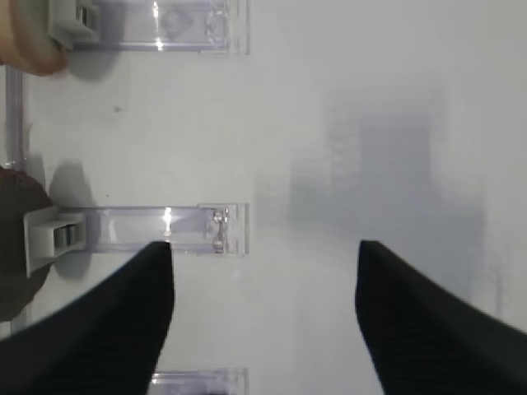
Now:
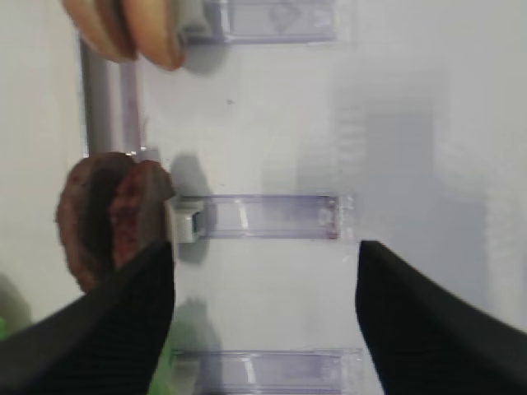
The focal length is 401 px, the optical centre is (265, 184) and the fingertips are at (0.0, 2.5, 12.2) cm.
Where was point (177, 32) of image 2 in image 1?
[49, 36]
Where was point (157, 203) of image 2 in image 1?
[18, 215]
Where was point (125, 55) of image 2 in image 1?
out of view
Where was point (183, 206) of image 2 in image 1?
[59, 218]
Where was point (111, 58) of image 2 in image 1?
out of view
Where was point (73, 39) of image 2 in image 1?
out of view
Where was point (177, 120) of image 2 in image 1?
[62, 128]
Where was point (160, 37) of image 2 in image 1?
[7, 39]
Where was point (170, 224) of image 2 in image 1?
[24, 237]
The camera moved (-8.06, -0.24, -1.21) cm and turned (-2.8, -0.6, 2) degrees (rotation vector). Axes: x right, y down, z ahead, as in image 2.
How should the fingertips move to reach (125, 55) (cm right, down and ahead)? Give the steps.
Match in image 1: out of view, so can't triangulate
Depth by eye ≈ 24.6 cm
Right of the camera = (x - centre x) × depth / focal length = (125 - 265) × 24.6 / 401 = -8.6 cm
Down from the camera = (y - centre y) × depth / focal length = (55 - 184) × 24.6 / 401 = -7.9 cm
Offset = (right, down, depth) - fingertips = (-8.6, -7.9, 24.6) - (0.0, 2.5, 12.2) = (-8.6, -10.4, 12.4) cm
Between the fingers? no
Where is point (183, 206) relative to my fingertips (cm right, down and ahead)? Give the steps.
Match in image 1: (59, 218)
Lens distortion: small
Corrected for the turn = (59, 218) rotated by (2.8, 0.6, -2) degrees = (66, 205)
Shift in x = 66 - 183 = -117 px
Pixels from centre = 66 - 265 = -199 px
Depth = (focal length × move right - pixels from centre × move ahead) / shift = (401 × (-8.06) - (-199) × (-1.21)) / (-117) = (-3232.06 - 240.79) / (-117) = -3472.85 / (-117) = 29.7 cm
Right of the camera = (x - centre x) × depth / focal length = (183 - 265) × 29.7 / 401 = -6.1 cm
Down from the camera = (y - centre y) × depth / focal length = (206 - 184) × 29.7 / 401 = 1.6 cm
Offset = (right, down, depth) - fingertips = (-6.1, 1.6, 29.7) - (0.0, 2.5, 12.2) = (-6.1, -0.9, 17.5) cm
Between the fingers? no
